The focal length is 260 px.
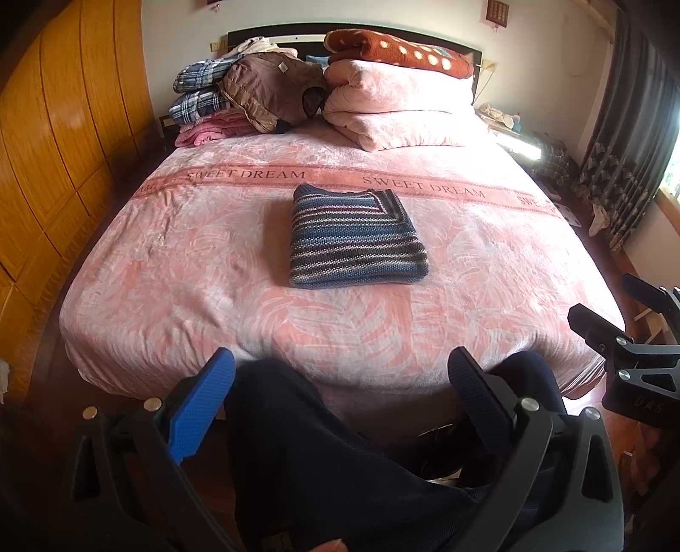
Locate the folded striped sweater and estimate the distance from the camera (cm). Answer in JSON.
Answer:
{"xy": [355, 237], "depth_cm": 51.5}

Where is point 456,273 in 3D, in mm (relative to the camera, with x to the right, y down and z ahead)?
(255, -13, 548)

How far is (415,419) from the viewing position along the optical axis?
1.756 ft

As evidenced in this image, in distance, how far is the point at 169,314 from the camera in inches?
16.94

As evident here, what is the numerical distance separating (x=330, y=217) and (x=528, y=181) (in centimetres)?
108.5

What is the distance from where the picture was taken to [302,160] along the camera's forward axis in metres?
0.826

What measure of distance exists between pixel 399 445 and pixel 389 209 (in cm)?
72.1

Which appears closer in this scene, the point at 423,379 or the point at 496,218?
the point at 423,379

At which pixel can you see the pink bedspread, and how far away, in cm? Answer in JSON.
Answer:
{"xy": [179, 271], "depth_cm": 50.2}

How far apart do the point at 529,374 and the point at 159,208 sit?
3.365 ft

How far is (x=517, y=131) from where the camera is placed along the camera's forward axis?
1632 millimetres

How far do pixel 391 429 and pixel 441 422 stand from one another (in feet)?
0.458

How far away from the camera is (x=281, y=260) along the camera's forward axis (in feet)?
1.763

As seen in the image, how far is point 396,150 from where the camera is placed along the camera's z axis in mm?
932

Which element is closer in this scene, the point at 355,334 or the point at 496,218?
the point at 355,334

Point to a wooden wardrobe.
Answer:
(55, 139)

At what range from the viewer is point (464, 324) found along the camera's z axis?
46.4cm

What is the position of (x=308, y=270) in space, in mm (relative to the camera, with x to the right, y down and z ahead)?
(-62, -16, 484)

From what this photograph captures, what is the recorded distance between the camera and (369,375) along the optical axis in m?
0.408

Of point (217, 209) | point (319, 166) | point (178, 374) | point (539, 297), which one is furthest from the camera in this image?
point (319, 166)
